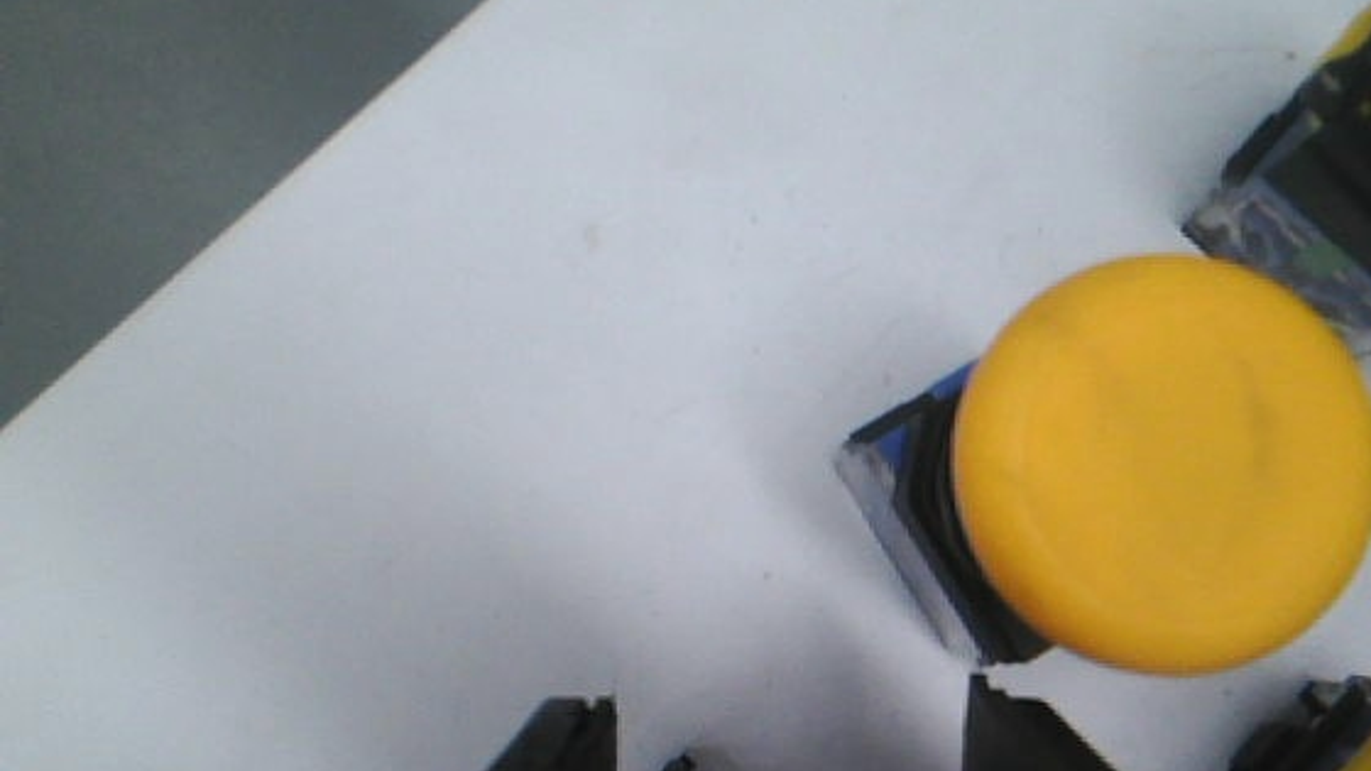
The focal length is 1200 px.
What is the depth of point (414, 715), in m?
0.167
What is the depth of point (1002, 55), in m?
0.184
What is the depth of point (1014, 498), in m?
0.105
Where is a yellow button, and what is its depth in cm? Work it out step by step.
Pixel: (1166, 449)
Endpoints: (1166, 255), (1166, 671)
Size in the image = 671 - 255 = 416 px
Actual size ≈ 3.7 cm
Depth = focal length × actual size / size in the image = 1200 × 3.7 / 416 = 10.7 cm
